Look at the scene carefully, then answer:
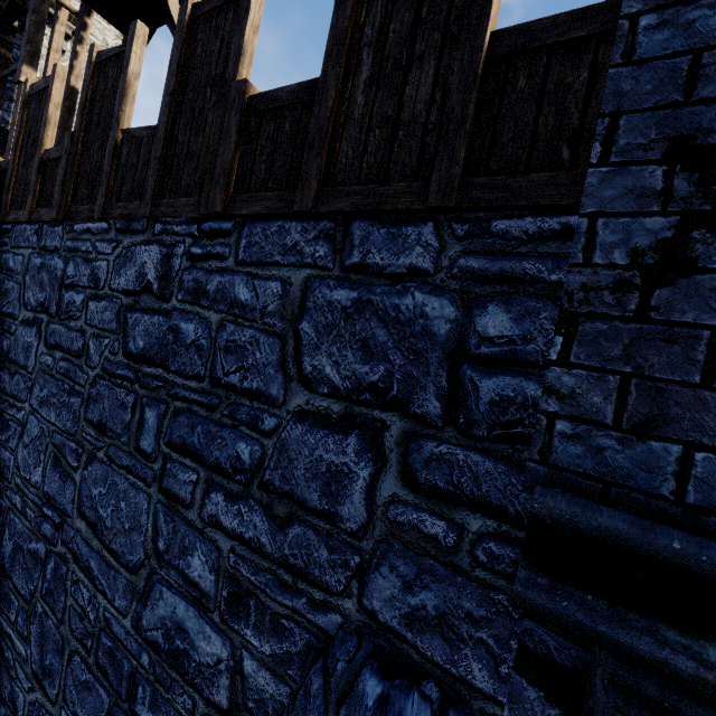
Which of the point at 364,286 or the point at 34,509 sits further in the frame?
the point at 34,509

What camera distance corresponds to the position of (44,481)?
4258mm

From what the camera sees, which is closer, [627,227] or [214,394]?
[627,227]

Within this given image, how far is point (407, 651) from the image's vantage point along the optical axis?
2.00 m

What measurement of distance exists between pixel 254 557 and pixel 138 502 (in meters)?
1.49

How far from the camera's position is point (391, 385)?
2186 millimetres

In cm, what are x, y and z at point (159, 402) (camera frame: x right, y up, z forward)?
(-183, -41, 330)

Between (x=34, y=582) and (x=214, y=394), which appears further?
(x=34, y=582)

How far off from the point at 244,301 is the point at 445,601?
243cm

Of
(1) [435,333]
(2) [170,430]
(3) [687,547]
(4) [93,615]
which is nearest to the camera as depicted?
(3) [687,547]

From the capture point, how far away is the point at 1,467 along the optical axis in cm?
489

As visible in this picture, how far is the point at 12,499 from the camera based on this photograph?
4.64 meters

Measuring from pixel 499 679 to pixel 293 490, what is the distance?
150 cm

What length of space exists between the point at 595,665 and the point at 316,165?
3085mm

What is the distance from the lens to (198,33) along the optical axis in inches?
135

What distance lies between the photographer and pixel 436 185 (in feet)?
6.74

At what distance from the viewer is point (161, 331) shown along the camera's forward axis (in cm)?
338

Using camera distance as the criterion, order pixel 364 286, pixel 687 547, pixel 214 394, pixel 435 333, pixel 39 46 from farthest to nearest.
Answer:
pixel 39 46, pixel 214 394, pixel 364 286, pixel 435 333, pixel 687 547

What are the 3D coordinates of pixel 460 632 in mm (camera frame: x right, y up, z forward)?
(535, -1436, 1872)

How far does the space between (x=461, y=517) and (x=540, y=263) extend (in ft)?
4.58

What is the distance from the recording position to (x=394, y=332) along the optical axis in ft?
7.23

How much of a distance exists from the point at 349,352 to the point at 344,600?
154 cm

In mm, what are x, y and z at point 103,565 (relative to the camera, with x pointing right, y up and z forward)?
(-2495, -2035, 3510)
